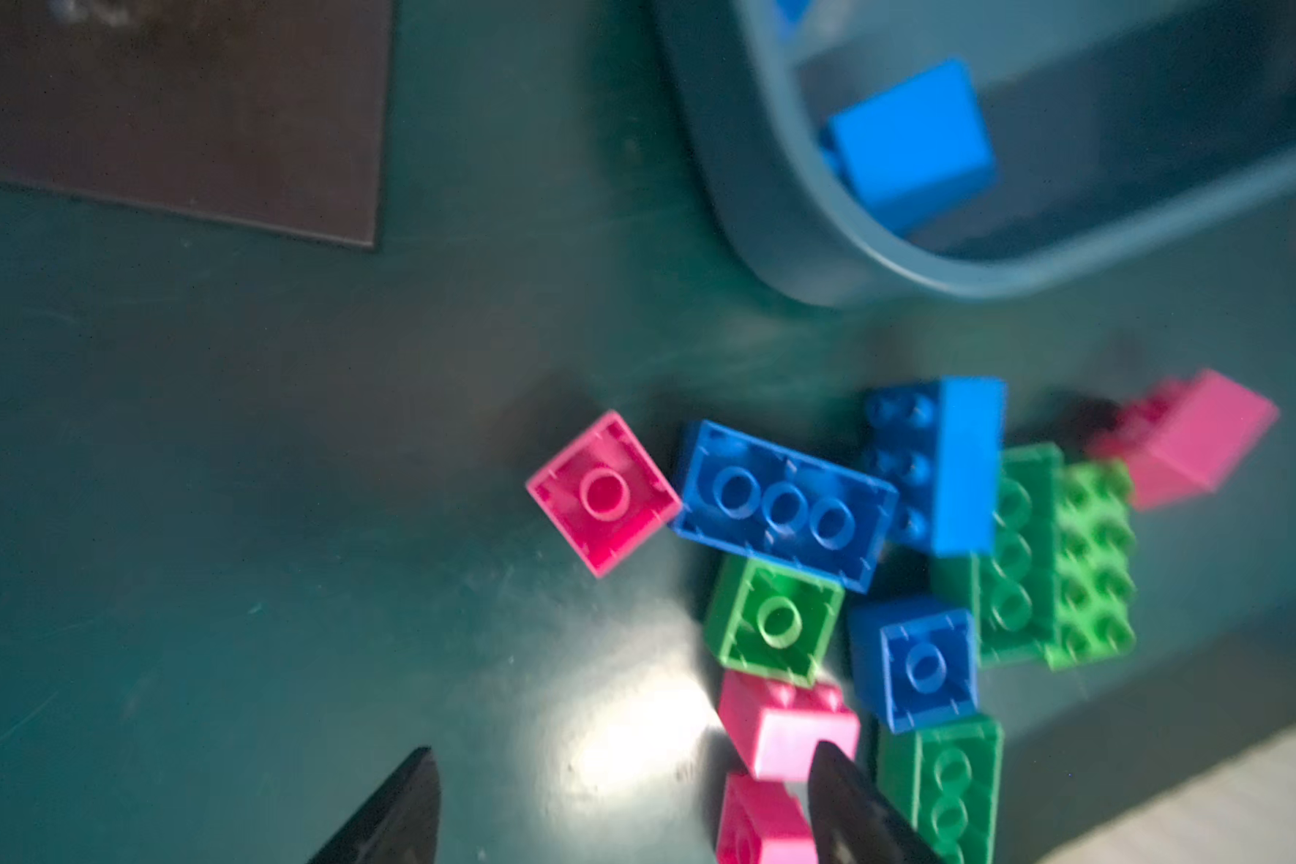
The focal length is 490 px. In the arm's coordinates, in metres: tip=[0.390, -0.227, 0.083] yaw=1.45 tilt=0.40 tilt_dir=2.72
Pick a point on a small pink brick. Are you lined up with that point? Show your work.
Small pink brick: at (765, 846)
Where the gripper would land: (593, 609)
Error right in the picture ~ 0.050 m
Error up in the picture ~ -0.061 m
Picture right, in the arm's axes = (cos(yaw), sin(yaw)) = (cos(1.45), sin(1.45)) = (0.121, 0.993)
Picture up, in the arm's axes = (-sin(yaw), cos(yaw)) = (-0.993, 0.121)
Move = error right * picture right + error up * picture up = 0.050 * (0.121, 0.993) + (-0.061) * (-0.993, 0.121) = (0.067, 0.042) m
Goal = tip + move = (0.390, -0.227) + (0.067, 0.042) = (0.457, -0.185) m
Length of the move = sqrt(0.067**2 + 0.042**2) = 0.079 m
Lined up (within 0.02 m)? 0.079 >= 0.02, so no
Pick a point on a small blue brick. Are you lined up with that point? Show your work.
Small blue brick: at (936, 440)
Where the gripper would land: (593, 609)
Error right in the picture ~ 0.098 m
Error up in the picture ~ 0.053 m
Picture right, in the arm's axes = (cos(yaw), sin(yaw)) = (cos(1.45), sin(1.45)) = (0.121, 0.993)
Picture up, in the arm's axes = (-sin(yaw), cos(yaw)) = (-0.993, 0.121)
Move = error right * picture right + error up * picture up = 0.098 * (0.121, 0.993) + 0.053 * (-0.993, 0.121) = (-0.041, 0.104) m
Goal = tip + move = (0.390, -0.227) + (-0.041, 0.104) = (0.349, -0.123) m
Length of the move = sqrt((-0.041)**2 + 0.104**2) = 0.112 m
Lined up (within 0.02 m)? 0.112 >= 0.02, so no
